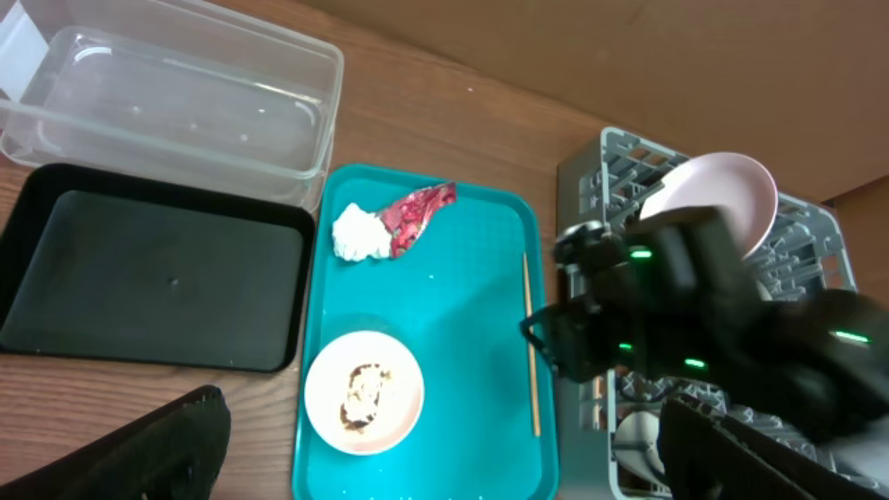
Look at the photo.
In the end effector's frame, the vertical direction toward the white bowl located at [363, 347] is down.
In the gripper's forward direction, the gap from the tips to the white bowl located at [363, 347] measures 0.323 m.
